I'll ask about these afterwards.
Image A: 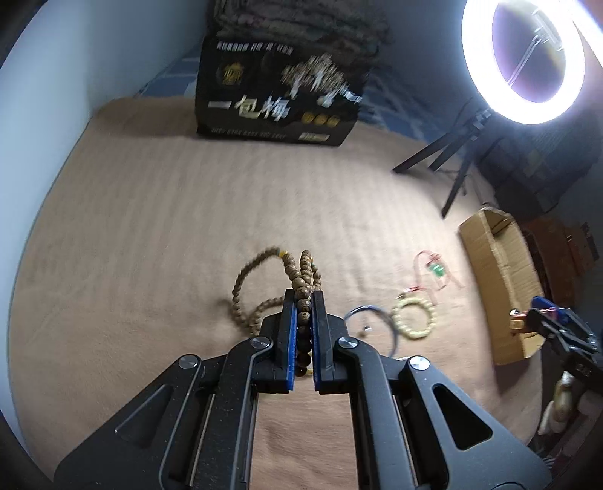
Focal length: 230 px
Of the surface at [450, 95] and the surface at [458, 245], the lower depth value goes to the surface at [458, 245].
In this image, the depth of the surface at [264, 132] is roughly 30.9 cm.
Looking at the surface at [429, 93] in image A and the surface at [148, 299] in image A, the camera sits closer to the surface at [148, 299] in image A.
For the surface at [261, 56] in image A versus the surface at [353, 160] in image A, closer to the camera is the surface at [261, 56] in image A.
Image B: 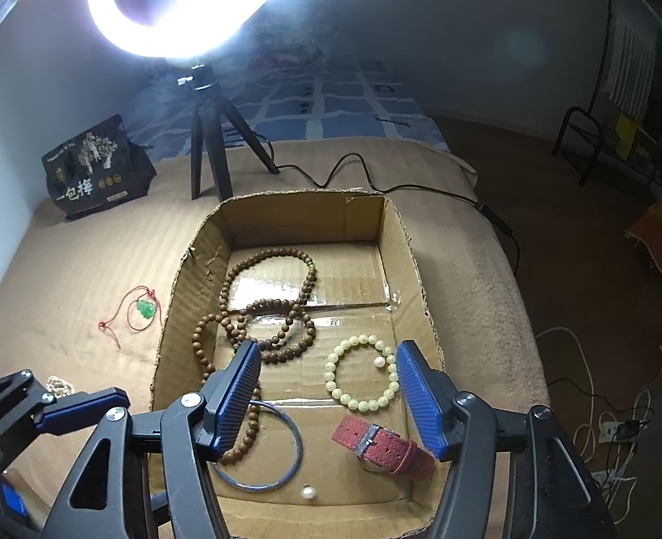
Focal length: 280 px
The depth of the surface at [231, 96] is 72.8 cm.
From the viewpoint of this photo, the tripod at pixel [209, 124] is 24.8 cm away.
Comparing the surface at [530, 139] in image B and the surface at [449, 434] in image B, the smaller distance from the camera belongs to the surface at [449, 434] in image B.
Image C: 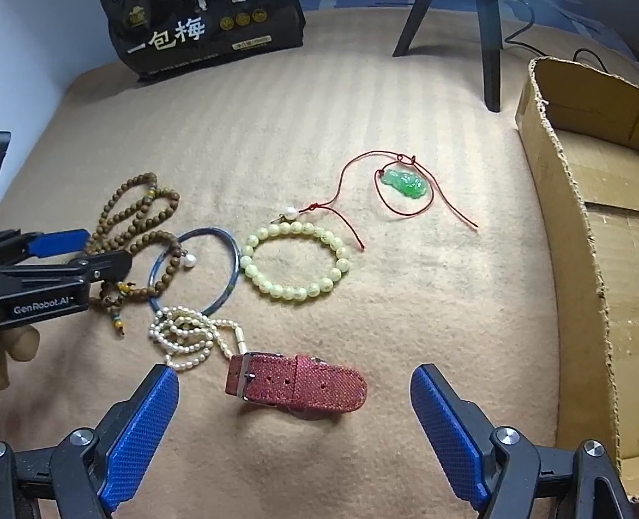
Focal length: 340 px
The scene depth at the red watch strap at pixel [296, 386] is 11.6 cm.
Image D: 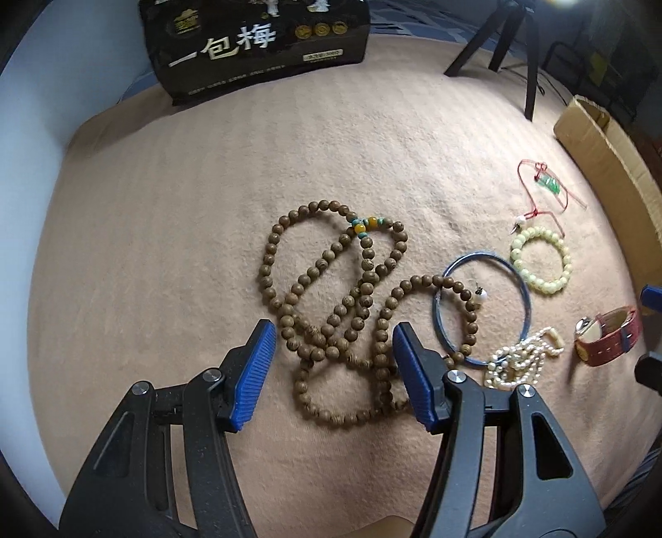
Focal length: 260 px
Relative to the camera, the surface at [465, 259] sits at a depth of 14.1 cm.
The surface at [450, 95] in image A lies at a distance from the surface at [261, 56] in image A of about 180.8 cm.
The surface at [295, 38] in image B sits 70.6 cm from the camera.
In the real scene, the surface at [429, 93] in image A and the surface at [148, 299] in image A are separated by 194.7 cm, point to point.
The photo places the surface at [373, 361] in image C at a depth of 16.5 cm.
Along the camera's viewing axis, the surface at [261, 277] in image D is 14.0 cm out.
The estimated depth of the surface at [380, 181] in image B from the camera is 35.9 cm.
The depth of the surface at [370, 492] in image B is 14.3 cm.
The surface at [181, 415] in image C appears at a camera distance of 16.7 cm.
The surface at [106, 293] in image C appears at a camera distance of 21.7 cm.
